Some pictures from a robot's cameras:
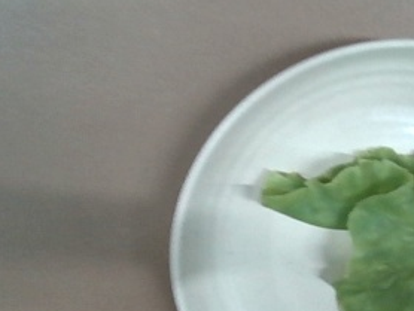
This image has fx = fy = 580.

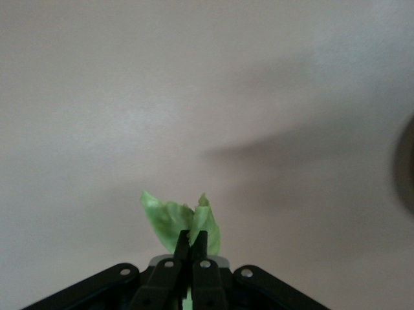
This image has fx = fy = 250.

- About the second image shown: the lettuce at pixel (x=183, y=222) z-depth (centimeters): 16.9
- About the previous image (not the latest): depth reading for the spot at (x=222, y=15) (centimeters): 25.8
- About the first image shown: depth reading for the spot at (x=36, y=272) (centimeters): 29.3
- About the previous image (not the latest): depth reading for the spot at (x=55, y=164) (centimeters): 28.1
